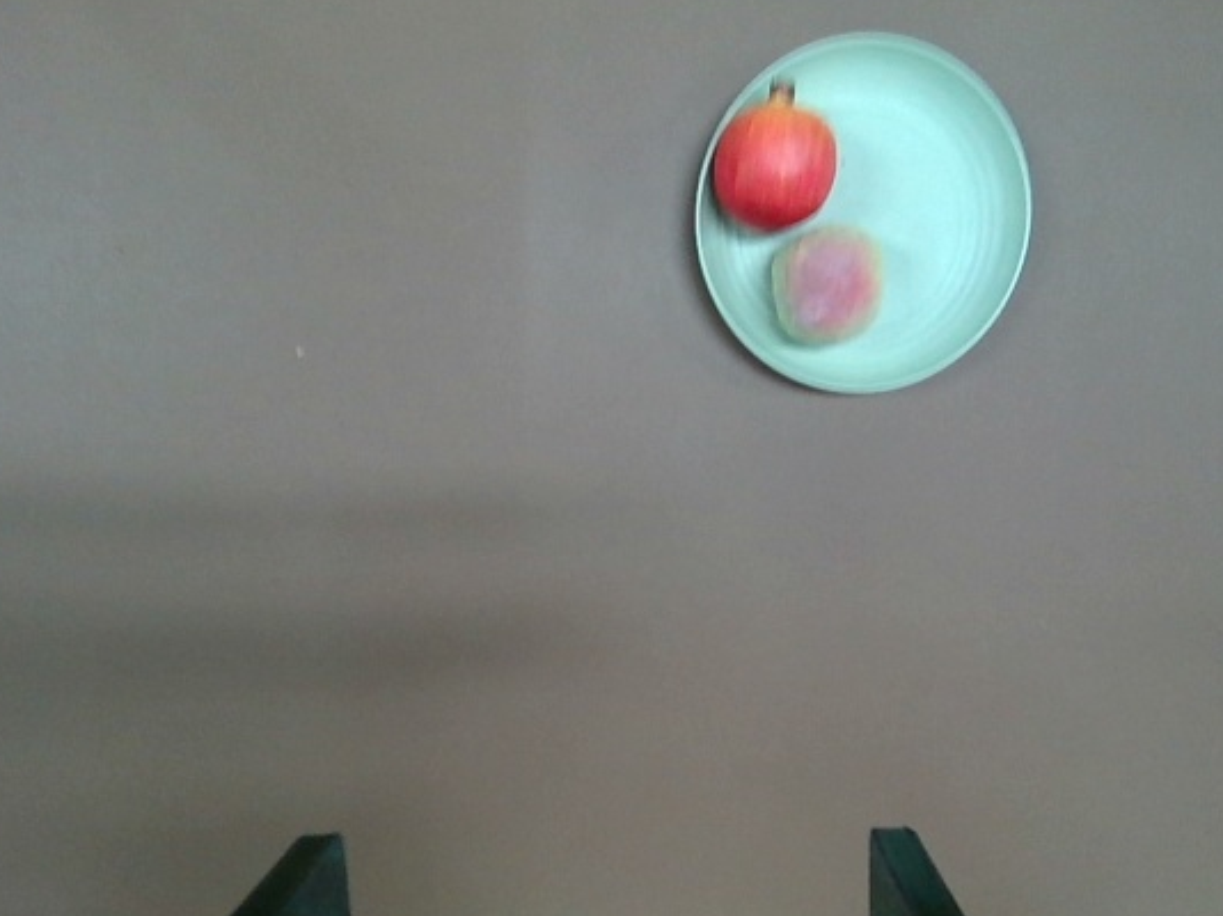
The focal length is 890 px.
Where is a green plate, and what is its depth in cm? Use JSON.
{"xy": [933, 166], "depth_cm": 60.0}
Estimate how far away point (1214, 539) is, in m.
0.666
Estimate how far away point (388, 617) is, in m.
0.641
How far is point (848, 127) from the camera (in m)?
0.593
